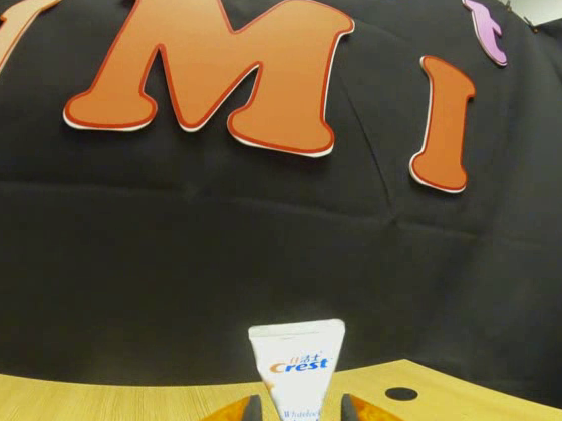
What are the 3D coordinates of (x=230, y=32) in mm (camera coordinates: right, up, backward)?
(-75, 293, -390)

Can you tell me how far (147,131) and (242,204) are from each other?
0.17 m

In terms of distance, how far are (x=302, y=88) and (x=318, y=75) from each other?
1.61 inches

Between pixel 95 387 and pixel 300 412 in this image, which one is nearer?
pixel 300 412

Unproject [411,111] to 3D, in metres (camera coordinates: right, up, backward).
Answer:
(0.229, 0.212, -0.524)

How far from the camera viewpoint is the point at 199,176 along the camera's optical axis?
0.39m

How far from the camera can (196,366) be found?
0.40 metres

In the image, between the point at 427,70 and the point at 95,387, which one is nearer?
the point at 95,387

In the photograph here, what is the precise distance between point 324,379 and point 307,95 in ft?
1.39

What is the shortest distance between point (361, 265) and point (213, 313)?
0.24 m

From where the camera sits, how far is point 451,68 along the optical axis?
0.57 metres

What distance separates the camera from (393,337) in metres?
0.53

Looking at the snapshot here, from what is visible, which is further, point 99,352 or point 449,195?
point 449,195

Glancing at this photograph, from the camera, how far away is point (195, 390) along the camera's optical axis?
38.2 centimetres

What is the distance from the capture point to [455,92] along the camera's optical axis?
57.3 cm

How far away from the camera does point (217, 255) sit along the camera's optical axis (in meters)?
0.41

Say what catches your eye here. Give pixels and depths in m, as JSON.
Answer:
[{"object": "white toothpaste tube", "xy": [300, 394], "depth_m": 0.112}]

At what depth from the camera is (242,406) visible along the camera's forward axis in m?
0.12
